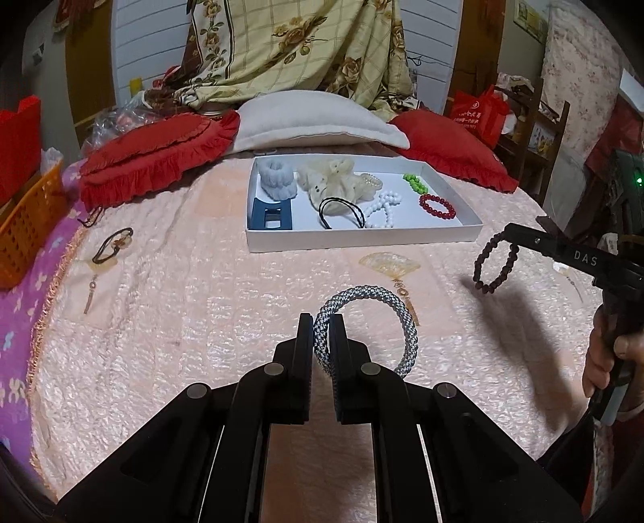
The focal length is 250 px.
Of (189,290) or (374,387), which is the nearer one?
(374,387)

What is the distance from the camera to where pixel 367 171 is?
17.59 inches

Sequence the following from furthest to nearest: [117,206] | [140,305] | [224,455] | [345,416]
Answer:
[117,206] → [140,305] → [345,416] → [224,455]

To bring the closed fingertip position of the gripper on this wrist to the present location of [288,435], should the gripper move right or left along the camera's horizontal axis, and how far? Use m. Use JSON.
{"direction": "left", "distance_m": 0.022}

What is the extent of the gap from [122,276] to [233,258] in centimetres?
15.2

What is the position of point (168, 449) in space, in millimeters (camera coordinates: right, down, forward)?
(-39, 48, 41)

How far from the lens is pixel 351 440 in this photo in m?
0.15

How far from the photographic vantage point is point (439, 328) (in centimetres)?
22.8

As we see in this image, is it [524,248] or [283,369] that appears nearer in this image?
[283,369]

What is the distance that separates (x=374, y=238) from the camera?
0.961 feet

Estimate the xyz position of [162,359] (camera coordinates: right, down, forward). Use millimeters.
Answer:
(-143, 88, 181)

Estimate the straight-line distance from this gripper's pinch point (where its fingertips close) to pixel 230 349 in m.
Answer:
0.11

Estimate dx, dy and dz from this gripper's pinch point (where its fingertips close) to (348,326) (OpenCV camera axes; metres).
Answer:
(0.028, 0.024, 0.095)

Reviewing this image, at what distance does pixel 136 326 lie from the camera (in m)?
0.20

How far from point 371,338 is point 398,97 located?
3.841ft

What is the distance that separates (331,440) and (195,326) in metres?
0.16

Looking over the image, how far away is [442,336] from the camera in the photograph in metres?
0.22

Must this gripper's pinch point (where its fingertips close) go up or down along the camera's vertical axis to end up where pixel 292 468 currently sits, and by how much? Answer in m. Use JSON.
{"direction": "down", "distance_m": 0.115}

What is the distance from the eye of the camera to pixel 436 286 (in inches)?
10.51

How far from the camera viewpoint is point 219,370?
184 mm

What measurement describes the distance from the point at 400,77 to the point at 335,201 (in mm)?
965

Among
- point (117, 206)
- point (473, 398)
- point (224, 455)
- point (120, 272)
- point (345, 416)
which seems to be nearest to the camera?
point (224, 455)

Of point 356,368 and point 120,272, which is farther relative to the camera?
point 120,272

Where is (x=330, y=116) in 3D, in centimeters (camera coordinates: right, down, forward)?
(2.4, -30.5, 45.1)

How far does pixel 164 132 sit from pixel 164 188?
127 mm

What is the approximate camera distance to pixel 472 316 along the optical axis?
0.24m

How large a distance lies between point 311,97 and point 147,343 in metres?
0.57
